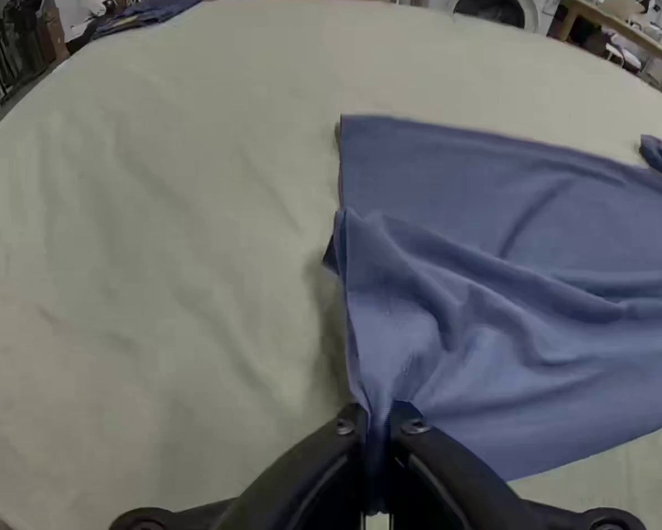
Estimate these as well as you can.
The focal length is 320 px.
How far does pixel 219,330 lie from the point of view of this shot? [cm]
About 17.6 cm.
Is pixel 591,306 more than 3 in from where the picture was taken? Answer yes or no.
Yes.
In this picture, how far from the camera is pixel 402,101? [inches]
About 12.6 in.
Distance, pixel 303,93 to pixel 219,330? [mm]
About 272 mm.
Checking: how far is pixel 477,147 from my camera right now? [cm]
About 25.1 cm.
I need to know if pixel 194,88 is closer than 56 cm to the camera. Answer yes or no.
Yes.
